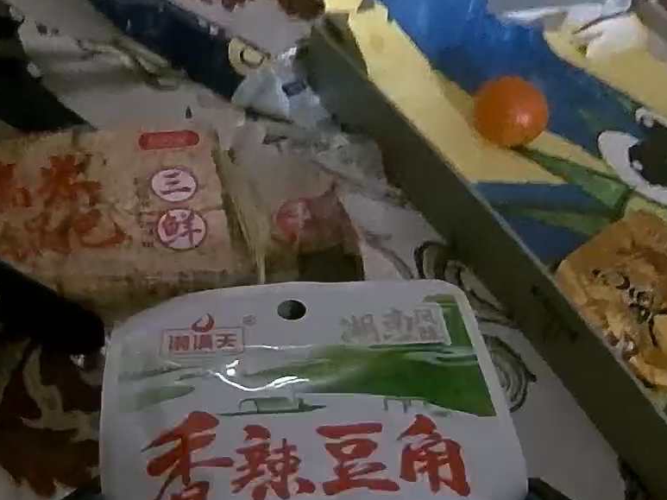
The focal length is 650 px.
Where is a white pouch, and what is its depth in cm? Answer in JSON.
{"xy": [312, 471], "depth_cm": 12.1}
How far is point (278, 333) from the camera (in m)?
0.15
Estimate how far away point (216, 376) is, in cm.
13.7
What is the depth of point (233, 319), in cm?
15.1
